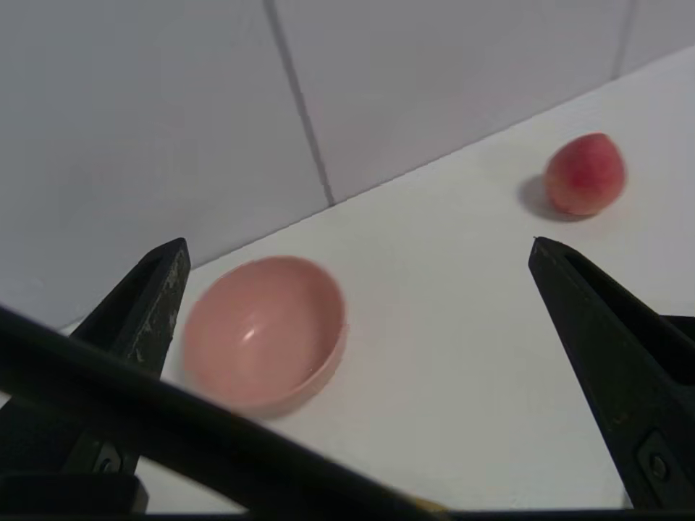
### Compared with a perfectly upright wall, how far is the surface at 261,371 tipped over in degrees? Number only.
86

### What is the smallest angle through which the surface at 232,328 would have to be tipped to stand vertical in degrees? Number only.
34

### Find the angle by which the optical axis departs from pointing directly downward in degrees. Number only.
42

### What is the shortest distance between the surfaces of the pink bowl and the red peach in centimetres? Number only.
23.3

